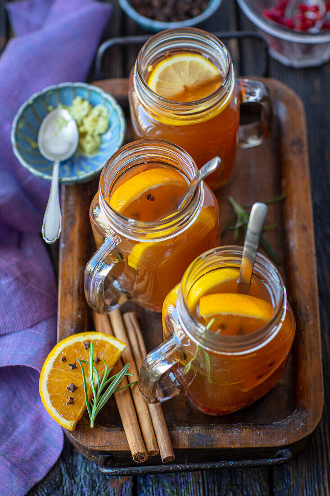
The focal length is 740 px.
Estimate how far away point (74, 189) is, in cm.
58.3
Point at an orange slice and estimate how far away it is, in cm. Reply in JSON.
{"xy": [70, 376], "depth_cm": 51.1}
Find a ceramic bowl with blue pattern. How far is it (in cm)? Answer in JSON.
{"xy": [77, 160], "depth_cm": 61.5}
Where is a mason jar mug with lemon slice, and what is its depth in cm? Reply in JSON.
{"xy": [146, 226], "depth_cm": 45.7}
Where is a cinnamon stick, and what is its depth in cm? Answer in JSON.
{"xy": [124, 401], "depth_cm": 51.5}
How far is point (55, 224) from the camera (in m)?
0.548
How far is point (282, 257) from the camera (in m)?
0.575
